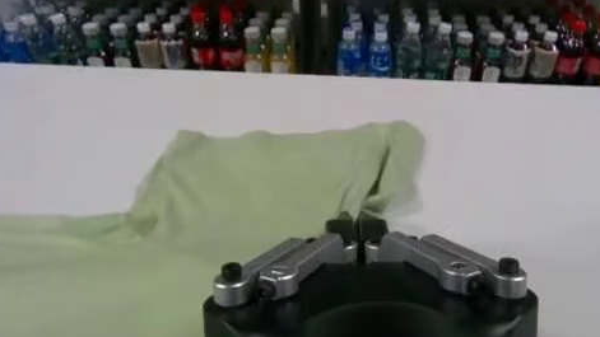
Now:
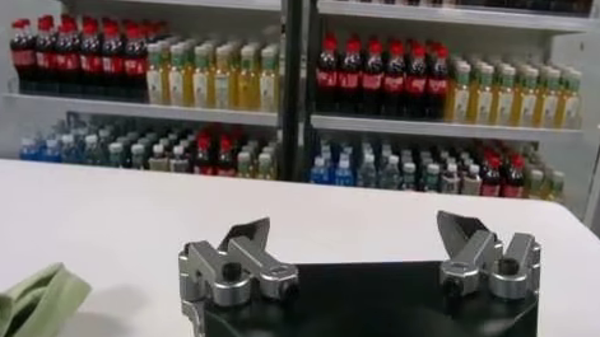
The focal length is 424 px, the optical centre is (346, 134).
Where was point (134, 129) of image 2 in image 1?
[113, 3]
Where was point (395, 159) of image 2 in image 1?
[447, 27]
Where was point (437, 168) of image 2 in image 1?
[501, 37]
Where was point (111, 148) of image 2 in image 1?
[85, 29]
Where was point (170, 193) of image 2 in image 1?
[106, 111]
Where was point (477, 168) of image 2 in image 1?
[554, 36]
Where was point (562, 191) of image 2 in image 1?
out of view
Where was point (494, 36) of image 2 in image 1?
out of view
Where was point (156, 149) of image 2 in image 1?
[140, 28]
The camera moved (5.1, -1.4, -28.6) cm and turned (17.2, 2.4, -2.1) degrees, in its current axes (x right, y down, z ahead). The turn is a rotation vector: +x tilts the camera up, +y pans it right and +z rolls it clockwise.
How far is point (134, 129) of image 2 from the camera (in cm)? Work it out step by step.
Match in image 1: (113, 3)
Lens distortion: small
With the camera's turn undone = (113, 3) rotated by (-17.2, -2.4, 2.1) degrees = (104, 124)
Shift in x = 104 - 134 = -30 px
Pixels from centre = 104 - 346 = -242 px
Depth = (focal length * move right - pixels from centre * move ahead) / shift = (424 * 5.1 - (-242) * (-28.6)) / (-30) = (2162.4 - 6921.2) / (-30) = -4758.8 / (-30) = 158.6 cm
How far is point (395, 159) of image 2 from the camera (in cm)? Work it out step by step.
Match in image 1: (447, 27)
Lens distortion: small
With the camera's turn undone = (447, 27) rotated by (-17.2, -2.4, 2.1) degrees = (427, 160)
Shift in x = 427 - 395 = 32 px
Pixels from centre = 427 - 346 = 81 px
Depth = (focal length * move right - pixels from centre * move ahead) / shift = (424 * 5.1 - 81 * (-28.6)) / 32 = (2162.4 - (-2316.6)) / 32 = 4479 / 32 = 140.0 cm
